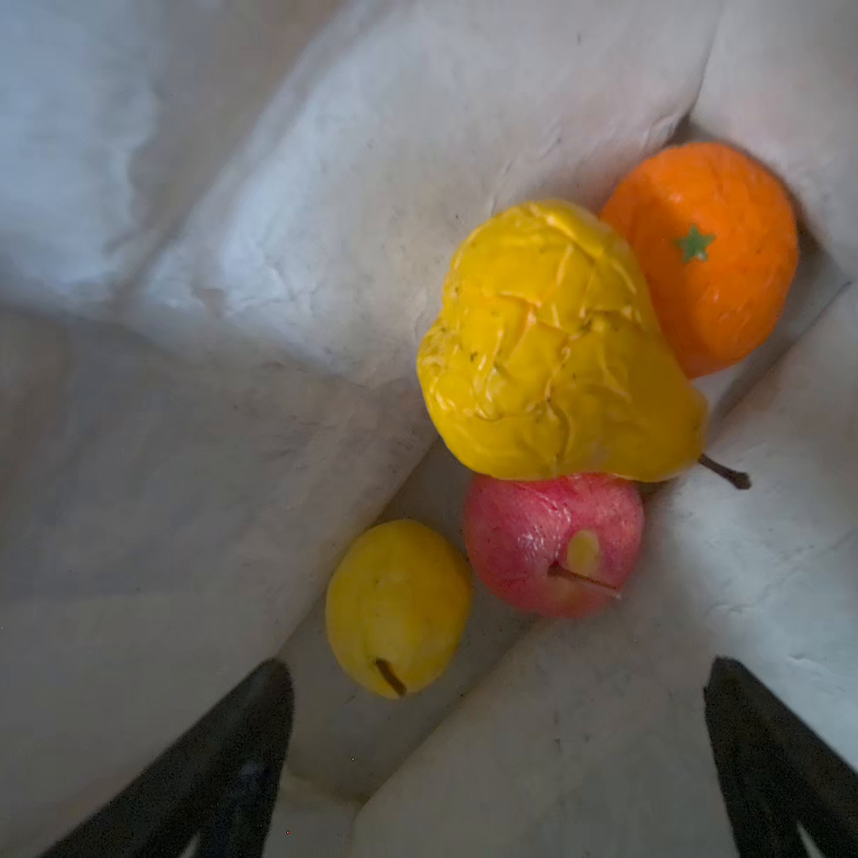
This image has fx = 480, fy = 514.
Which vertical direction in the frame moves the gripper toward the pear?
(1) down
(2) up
2
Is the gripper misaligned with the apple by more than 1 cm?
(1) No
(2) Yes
2
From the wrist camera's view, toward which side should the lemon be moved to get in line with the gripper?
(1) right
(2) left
1
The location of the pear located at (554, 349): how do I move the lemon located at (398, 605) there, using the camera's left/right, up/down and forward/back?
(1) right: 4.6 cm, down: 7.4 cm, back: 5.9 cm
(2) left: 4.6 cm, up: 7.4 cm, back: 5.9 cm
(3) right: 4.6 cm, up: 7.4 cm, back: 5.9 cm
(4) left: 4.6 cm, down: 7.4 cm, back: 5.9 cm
3
